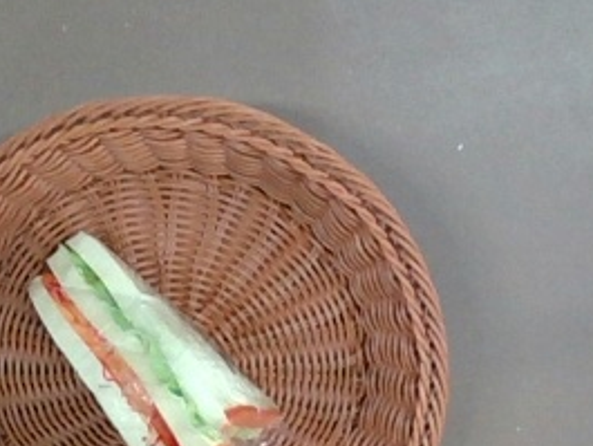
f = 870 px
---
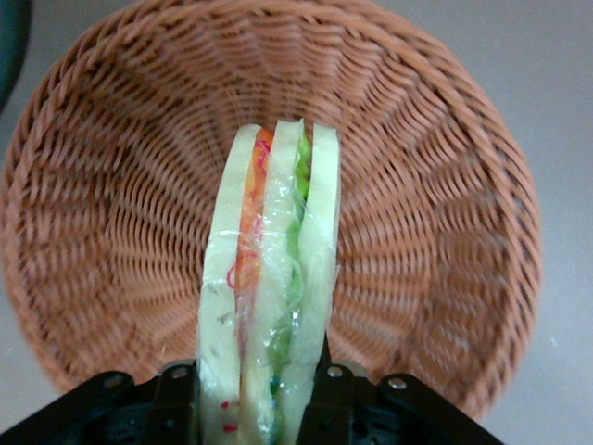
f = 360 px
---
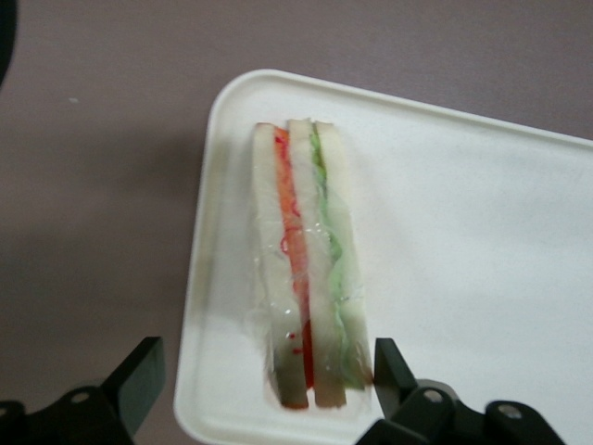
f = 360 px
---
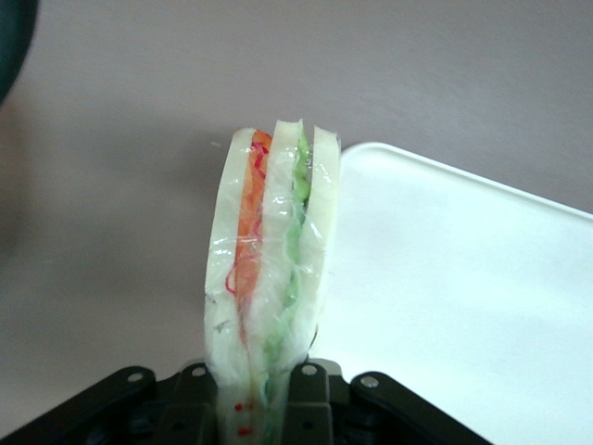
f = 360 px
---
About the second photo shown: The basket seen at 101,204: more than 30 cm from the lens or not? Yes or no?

No

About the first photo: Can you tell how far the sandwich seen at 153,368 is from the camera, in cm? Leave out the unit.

38.3

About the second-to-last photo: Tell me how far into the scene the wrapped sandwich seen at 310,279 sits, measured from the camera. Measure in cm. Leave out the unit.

14.7

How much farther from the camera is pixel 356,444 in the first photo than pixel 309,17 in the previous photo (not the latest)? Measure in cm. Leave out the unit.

27.6

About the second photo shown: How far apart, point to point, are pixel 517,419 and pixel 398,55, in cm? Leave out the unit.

25.8

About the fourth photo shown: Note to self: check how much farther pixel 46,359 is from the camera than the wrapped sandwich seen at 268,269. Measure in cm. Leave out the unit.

20.3

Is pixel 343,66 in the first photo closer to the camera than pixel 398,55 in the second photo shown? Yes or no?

No

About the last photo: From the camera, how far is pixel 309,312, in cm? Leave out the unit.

12.1

